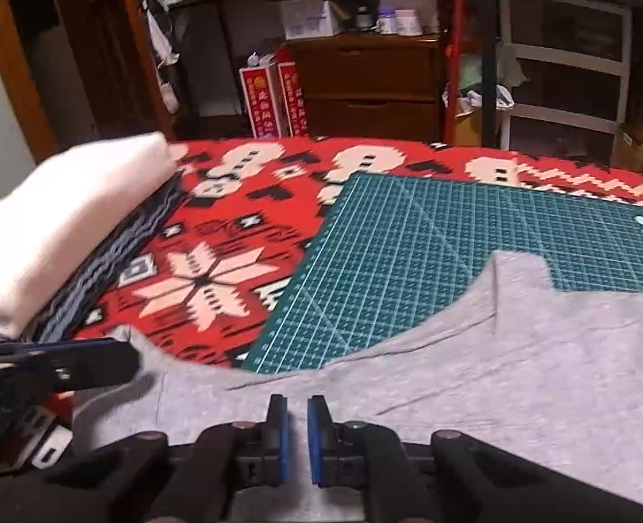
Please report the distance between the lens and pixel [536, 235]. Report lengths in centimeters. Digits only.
28.4
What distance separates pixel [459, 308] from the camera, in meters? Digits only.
0.217
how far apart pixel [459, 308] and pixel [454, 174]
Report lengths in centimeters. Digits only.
19.7
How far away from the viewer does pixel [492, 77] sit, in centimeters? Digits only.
100.0
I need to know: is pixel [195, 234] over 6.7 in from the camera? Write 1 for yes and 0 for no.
1
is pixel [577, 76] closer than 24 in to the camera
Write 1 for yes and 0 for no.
0
